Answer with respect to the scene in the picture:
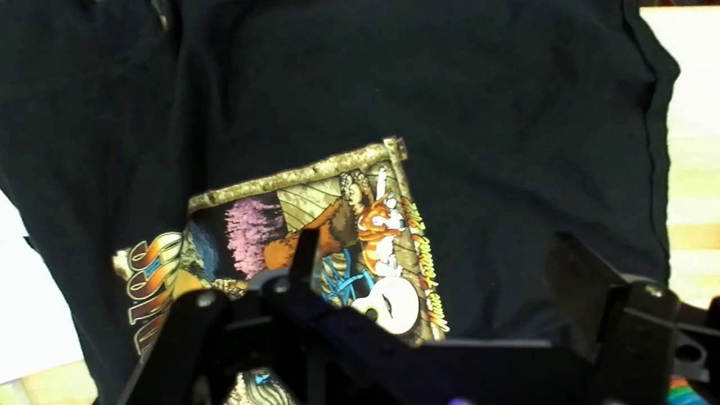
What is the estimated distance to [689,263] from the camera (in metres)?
0.386

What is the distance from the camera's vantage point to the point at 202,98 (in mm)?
311

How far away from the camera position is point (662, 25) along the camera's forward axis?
0.324 meters

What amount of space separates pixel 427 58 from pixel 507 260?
189 mm

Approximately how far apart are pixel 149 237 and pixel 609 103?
385 millimetres

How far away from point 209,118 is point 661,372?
1.024ft

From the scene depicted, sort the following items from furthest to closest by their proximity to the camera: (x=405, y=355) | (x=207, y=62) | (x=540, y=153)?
(x=540, y=153) → (x=207, y=62) → (x=405, y=355)

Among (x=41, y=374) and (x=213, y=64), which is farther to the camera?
(x=41, y=374)

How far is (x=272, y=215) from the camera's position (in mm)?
360

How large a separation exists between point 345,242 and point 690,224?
31.3cm

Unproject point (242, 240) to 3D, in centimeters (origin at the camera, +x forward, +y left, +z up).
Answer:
(36.4, 10.4, -3.3)

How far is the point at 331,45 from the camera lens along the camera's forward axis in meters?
0.320

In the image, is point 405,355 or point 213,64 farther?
point 213,64

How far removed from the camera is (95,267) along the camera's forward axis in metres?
0.327

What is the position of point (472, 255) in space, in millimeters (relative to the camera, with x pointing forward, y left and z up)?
(368, -100, -47)

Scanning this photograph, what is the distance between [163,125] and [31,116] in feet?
0.315

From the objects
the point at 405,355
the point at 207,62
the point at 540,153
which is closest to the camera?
the point at 405,355

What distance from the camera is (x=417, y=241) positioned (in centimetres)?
36.7

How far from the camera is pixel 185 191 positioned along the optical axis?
0.328 metres

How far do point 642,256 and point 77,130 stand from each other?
484 millimetres

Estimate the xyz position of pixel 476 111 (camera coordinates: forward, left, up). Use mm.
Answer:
(338, -95, 75)

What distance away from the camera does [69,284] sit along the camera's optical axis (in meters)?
0.325

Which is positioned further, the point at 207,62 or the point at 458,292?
the point at 458,292
